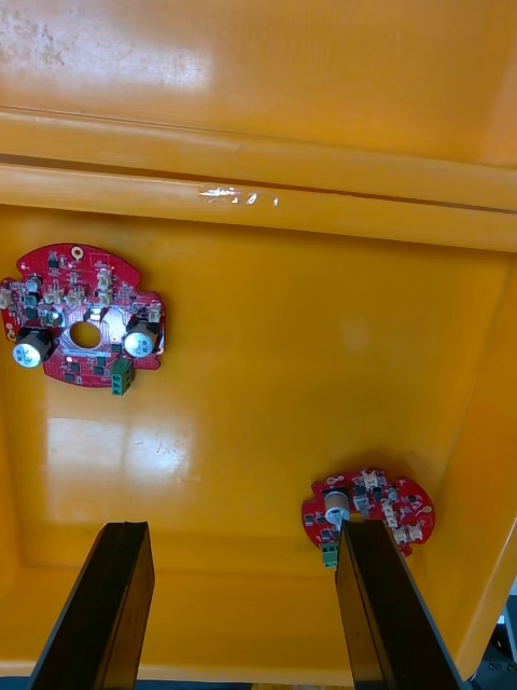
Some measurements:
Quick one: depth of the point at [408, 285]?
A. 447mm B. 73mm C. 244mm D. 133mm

C

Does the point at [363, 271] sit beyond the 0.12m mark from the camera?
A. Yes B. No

A

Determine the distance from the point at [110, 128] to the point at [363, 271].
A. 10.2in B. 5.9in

B

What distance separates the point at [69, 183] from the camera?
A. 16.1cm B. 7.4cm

A

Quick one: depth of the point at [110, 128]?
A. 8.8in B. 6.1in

B

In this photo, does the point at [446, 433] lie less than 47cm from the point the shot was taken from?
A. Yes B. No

A

